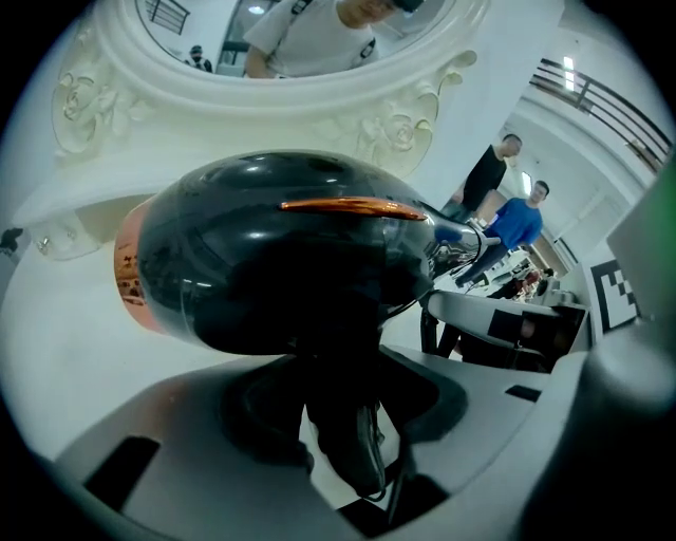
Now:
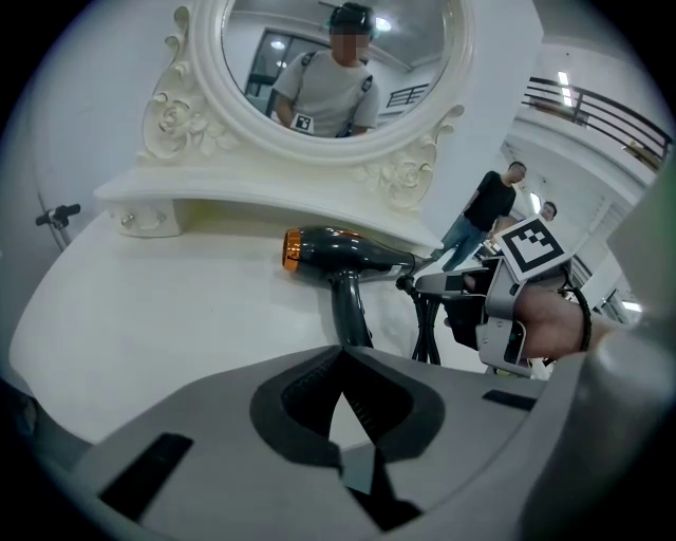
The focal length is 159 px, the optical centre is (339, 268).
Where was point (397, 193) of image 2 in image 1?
[384, 158]
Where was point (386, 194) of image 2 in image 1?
[368, 159]
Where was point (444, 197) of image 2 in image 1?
[442, 167]
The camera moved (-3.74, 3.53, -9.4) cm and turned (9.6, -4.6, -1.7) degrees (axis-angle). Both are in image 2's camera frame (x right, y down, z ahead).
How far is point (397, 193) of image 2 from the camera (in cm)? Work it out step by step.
Match in image 1: (384, 158)
Lens distortion: too large to triangulate
Depth ≈ 36.9 cm
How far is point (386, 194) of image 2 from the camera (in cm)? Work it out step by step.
Match in image 1: (368, 159)
Lens distortion: too large to triangulate
Depth ≈ 36.8 cm
